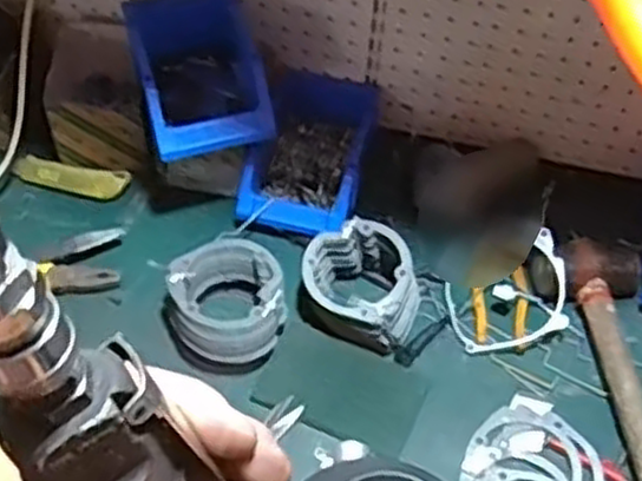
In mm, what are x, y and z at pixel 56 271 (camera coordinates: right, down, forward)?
(-266, 31, 879)

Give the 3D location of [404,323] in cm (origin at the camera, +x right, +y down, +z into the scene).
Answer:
(7.8, 7.8, 83.0)

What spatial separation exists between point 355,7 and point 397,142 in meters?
0.152

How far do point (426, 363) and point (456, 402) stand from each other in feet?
0.158

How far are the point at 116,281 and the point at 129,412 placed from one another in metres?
0.674

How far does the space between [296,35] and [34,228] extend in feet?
1.149

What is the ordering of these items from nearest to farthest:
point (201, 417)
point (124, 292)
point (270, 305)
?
point (201, 417)
point (270, 305)
point (124, 292)

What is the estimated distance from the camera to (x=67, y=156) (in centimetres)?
96.2

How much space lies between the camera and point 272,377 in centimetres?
83.6

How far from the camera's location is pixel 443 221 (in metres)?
0.923

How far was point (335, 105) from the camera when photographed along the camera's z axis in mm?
986

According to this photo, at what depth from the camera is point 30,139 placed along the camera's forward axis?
0.947 m

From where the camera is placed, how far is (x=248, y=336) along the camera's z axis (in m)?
0.791

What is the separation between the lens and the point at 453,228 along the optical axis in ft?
3.007

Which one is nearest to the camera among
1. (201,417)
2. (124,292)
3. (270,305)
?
(201,417)

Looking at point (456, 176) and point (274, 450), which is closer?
point (274, 450)

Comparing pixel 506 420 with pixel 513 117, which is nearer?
pixel 506 420

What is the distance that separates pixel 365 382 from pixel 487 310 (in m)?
0.145

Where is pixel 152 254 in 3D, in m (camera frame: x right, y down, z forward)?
(-0.177, 0.014, 0.927)

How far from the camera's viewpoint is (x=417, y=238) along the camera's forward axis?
920mm

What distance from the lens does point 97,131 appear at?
3.120 feet

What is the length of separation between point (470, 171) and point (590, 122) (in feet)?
0.442
